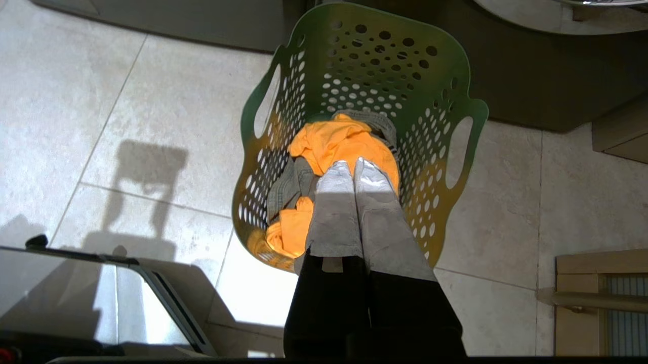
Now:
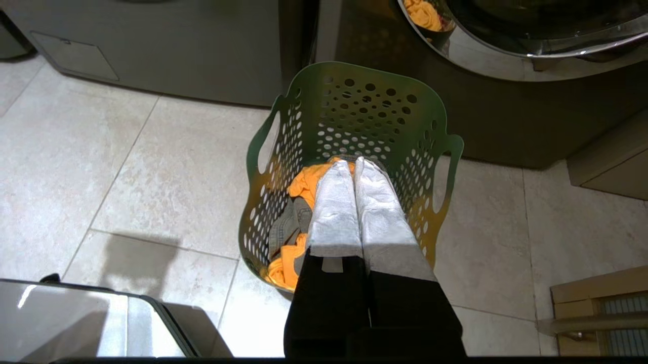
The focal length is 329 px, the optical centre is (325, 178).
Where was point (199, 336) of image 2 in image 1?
[197, 295]
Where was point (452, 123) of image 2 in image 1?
[473, 79]
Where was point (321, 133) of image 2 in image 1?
[326, 86]
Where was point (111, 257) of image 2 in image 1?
[104, 212]
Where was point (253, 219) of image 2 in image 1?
[249, 187]
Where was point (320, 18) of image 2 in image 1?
out of view
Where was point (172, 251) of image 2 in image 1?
[167, 207]
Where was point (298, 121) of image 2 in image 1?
[301, 73]
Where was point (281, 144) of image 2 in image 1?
[281, 102]
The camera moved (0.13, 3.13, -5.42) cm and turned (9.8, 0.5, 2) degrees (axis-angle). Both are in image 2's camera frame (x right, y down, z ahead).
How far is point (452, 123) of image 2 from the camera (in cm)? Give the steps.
In image 1: (473, 79)
Lens distortion: small
Without the rotation = (473, 79) rotated by (-9.8, -0.5, -2) degrees = (462, 133)
Parallax in x = 462 − 452 = 10 px
Pixels from centre = 462 − 325 = 137 px
Depth = (focal length × move right − pixels from centre × move ahead) ÷ parallax = (329 × 0.13 − 137 × (-5.42)) ÷ 10 = (42.77 − (-742.54)) ÷ 10 = 785.31 ÷ 10 = 78.5 cm
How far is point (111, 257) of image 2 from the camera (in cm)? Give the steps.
In image 1: (104, 212)
Lens distortion: small
Without the rotation = (104, 212) rotated by (-9.8, -0.5, -2) degrees = (94, 279)
Parallax in y = 279 − 257 = 22 px
Pixels from centre = 279 − 178 = 101 px
Depth = (focal length × move down − pixels from centre × move ahead) ÷ parallax = (329 × 3.13 − 101 × (-5.42)) ÷ 22 = (1029.77 − (-547.42)) ÷ 22 = 1577.19 ÷ 22 = 71.7 cm
